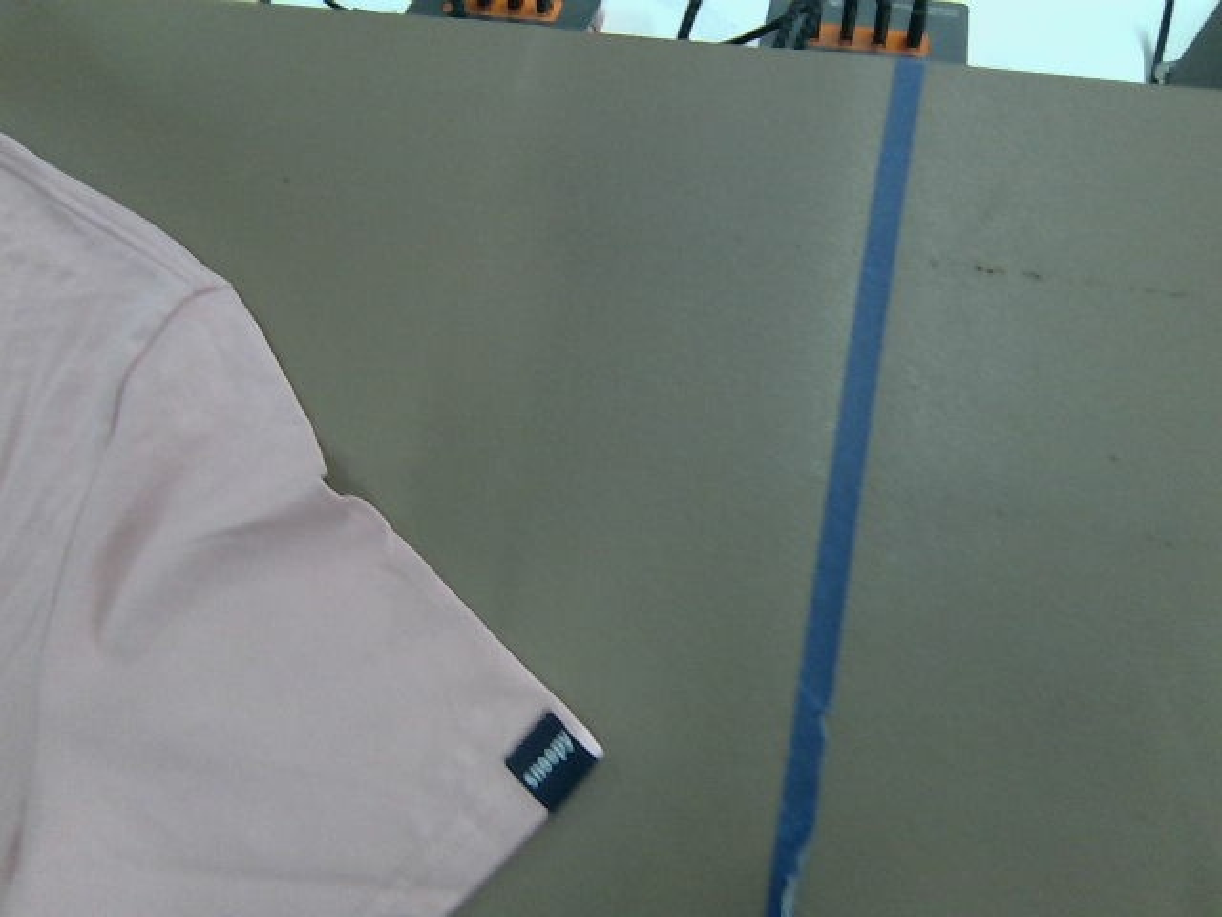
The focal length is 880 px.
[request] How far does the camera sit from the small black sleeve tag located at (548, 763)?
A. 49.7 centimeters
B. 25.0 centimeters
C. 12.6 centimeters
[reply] B
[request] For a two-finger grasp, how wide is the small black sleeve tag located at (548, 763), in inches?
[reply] 0.7 inches
